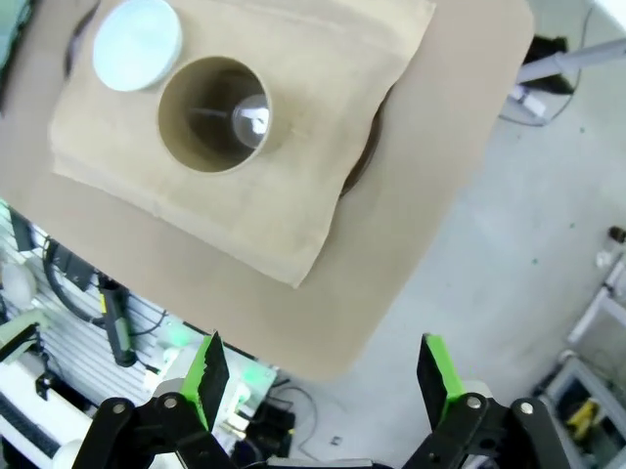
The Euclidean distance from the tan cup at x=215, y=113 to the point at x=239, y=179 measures eighty-four millimetres.
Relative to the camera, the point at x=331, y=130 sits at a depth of three hundred seventy-three millimetres.
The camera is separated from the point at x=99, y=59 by three hundred fifteen millimetres.
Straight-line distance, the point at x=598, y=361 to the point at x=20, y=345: two thousand four hundred thirty-five millimetres.
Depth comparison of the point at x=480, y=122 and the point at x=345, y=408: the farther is the point at x=345, y=408.
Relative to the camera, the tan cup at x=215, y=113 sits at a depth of three hundred thirty-eight millimetres.
